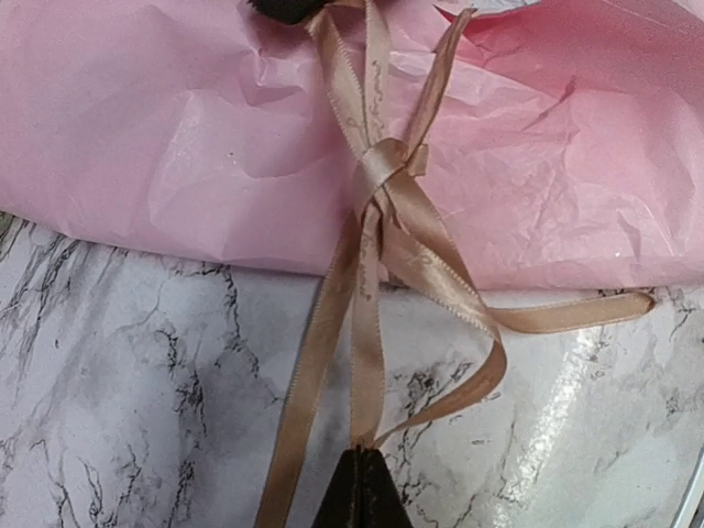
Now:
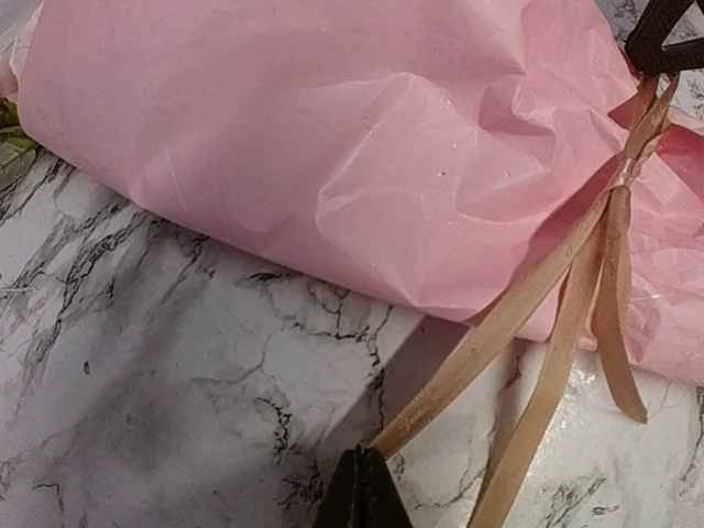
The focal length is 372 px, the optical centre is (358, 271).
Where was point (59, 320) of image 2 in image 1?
[39, 317]
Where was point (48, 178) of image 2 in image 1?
[24, 225]
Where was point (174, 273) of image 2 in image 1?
[104, 260]
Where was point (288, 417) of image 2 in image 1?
[175, 340]
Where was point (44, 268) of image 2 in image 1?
[27, 286]
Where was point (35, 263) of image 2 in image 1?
[21, 285]
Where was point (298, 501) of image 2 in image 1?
[187, 406]
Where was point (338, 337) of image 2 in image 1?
[204, 273]
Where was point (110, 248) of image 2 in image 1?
[66, 257]
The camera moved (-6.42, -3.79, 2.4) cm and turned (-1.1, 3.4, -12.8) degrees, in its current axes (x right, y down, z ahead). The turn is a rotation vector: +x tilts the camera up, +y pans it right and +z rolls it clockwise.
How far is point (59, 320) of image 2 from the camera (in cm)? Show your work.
In image 1: (39, 317)
Lens distortion: too large to triangulate
Estimated depth ~ 11.7 cm
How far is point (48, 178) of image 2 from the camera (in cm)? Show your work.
In image 1: (24, 225)
Lens distortion: too large to triangulate
Estimated depth ~ 14.1 cm
